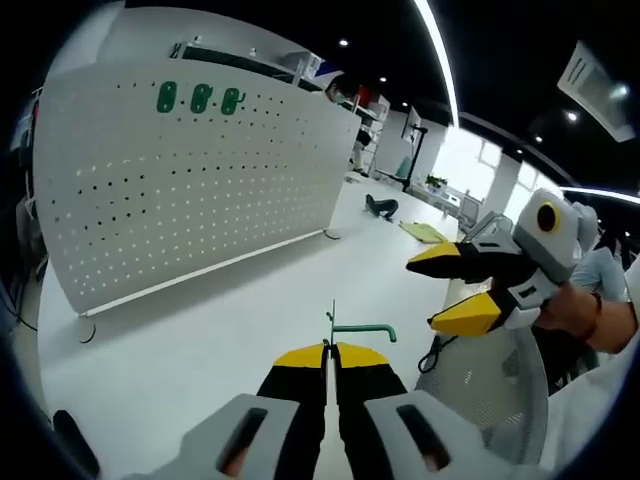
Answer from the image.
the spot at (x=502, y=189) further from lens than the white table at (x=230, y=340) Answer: yes
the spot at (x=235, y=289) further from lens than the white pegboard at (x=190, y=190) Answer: yes
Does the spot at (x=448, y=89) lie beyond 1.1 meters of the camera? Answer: yes
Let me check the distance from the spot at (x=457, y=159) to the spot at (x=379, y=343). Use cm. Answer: 578.6 centimeters
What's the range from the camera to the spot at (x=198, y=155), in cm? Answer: 25.5 centimeters
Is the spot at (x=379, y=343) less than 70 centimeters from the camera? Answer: yes
